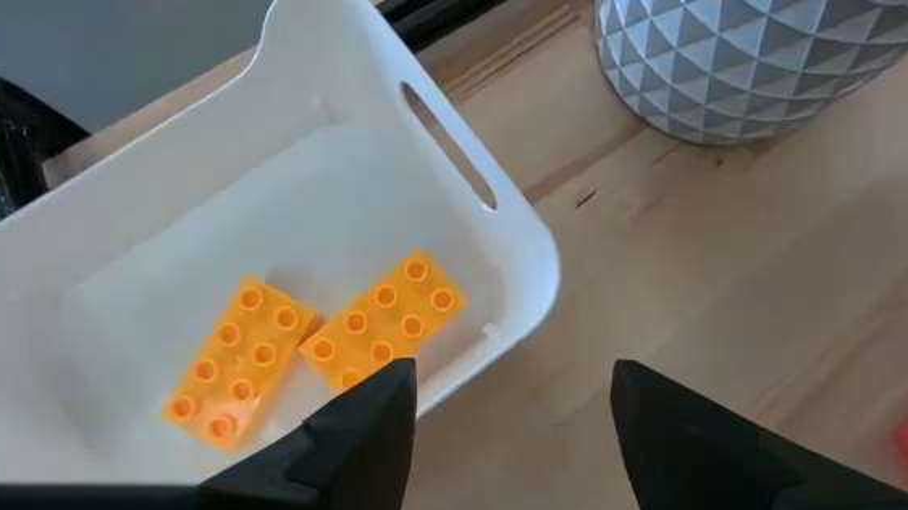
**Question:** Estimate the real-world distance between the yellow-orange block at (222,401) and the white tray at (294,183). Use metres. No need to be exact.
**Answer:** About 0.10 m.

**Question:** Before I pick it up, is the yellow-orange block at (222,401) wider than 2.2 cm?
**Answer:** Yep

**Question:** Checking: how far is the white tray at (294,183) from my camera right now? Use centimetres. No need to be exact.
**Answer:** It's about 24 cm away.

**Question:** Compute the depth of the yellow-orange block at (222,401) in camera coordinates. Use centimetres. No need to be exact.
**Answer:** The camera is 20 cm from the yellow-orange block at (222,401).

